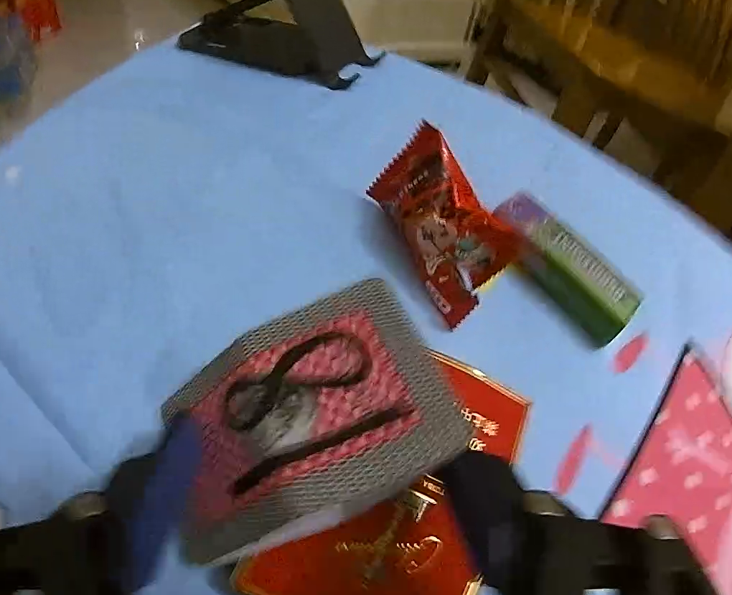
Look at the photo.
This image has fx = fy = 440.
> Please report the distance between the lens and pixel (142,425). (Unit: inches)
I'd say 5.0 inches.
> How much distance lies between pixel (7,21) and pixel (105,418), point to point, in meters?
My estimate is 1.475 meters.
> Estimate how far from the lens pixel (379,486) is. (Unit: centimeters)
It's 8.7 centimeters away.
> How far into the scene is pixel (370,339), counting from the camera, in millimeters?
It's 109 millimeters away.
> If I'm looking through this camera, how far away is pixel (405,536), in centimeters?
Roughly 11.1 centimeters from the viewpoint.
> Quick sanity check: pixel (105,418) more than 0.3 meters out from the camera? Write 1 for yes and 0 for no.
0
